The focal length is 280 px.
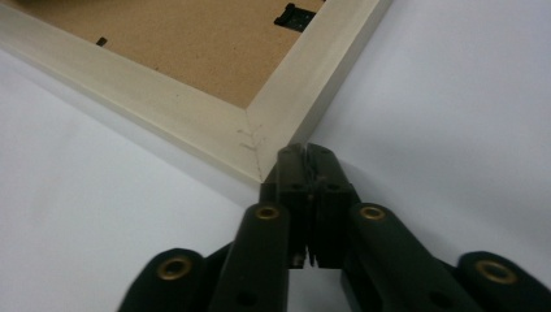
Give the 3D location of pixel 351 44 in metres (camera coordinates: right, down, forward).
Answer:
(0.033, -0.047, 0.120)

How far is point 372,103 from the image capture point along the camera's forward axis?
0.414ft

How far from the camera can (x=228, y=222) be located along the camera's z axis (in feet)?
0.34

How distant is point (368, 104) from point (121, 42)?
15.1 centimetres

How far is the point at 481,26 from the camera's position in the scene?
136 millimetres

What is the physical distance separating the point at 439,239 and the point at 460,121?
51 mm

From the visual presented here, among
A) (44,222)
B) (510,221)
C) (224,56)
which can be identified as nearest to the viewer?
(510,221)

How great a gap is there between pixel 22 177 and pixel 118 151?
58 millimetres

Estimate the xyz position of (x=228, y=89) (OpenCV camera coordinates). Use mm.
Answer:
(-23, -32, 136)

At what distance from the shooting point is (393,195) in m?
0.11

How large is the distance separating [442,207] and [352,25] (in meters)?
0.09

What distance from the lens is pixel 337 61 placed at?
0.384ft

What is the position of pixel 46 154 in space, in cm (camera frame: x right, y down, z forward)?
(-11.6, -0.1, 14.2)

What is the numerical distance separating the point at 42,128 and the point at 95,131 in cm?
4.3

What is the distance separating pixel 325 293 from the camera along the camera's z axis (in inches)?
3.52

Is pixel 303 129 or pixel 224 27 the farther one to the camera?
pixel 224 27

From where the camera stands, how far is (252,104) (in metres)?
0.12

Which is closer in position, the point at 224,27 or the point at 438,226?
the point at 438,226

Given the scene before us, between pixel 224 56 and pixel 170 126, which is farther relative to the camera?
pixel 224 56

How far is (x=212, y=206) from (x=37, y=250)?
83mm

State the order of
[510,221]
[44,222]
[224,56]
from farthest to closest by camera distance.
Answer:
[224,56] > [44,222] > [510,221]

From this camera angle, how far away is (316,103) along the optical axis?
4.30 inches

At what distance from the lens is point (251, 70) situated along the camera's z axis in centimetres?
14.1
